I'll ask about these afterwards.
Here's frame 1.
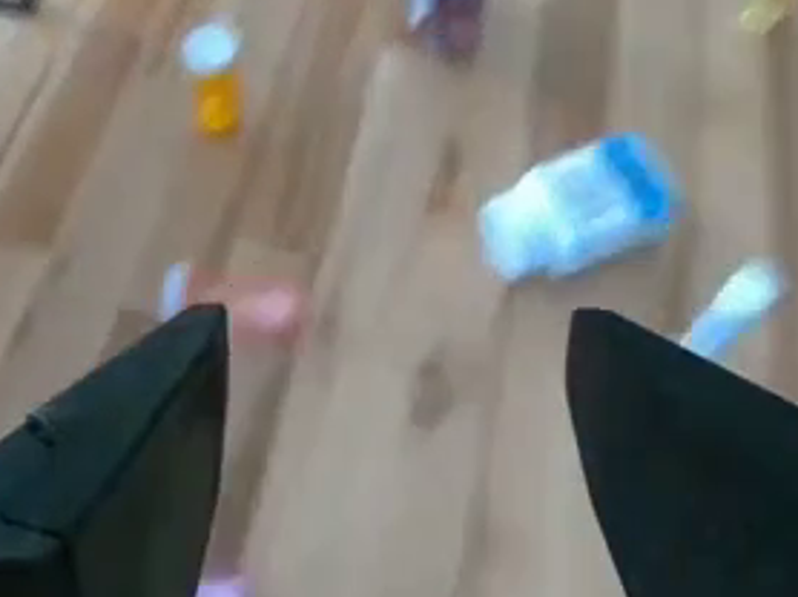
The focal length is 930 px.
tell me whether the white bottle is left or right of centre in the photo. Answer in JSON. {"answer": "right"}
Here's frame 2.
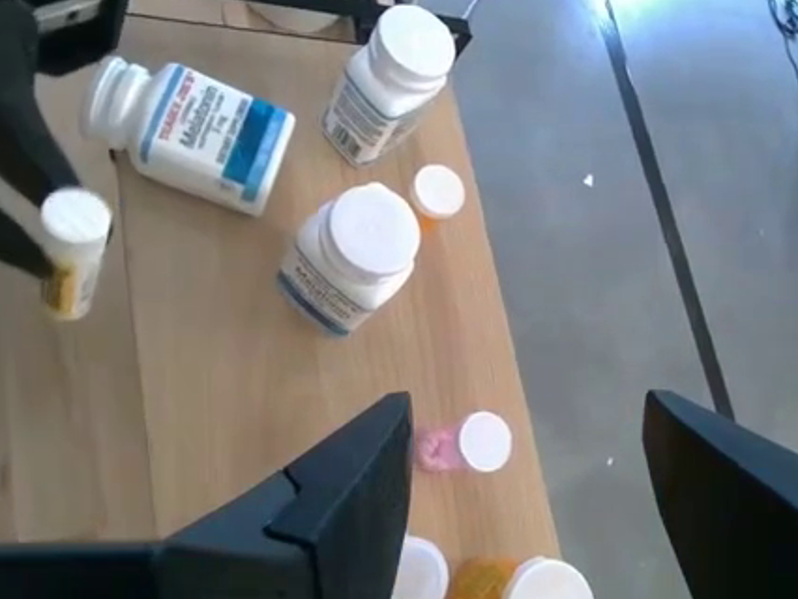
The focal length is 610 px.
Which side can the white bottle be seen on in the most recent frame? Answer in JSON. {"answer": "left"}
